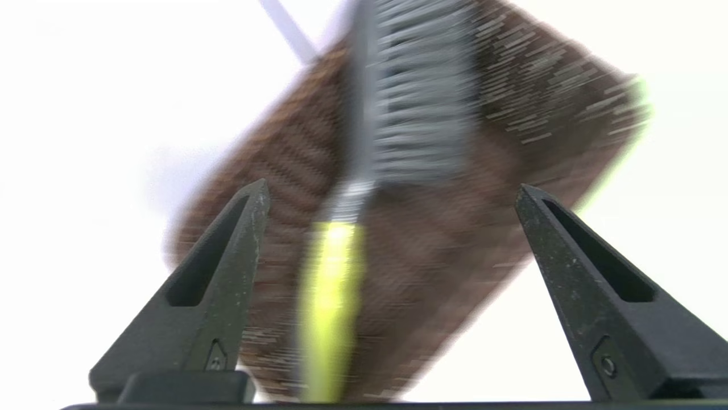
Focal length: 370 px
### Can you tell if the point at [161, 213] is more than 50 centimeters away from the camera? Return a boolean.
false

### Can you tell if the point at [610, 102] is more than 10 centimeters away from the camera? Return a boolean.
true

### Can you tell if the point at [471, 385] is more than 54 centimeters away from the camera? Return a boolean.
false

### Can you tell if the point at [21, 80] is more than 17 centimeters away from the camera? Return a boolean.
true

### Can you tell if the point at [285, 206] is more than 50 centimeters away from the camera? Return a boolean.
false

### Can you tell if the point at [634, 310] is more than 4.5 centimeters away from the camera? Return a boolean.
true

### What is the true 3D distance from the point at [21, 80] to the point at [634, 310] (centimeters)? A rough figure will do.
58 centimeters or so.

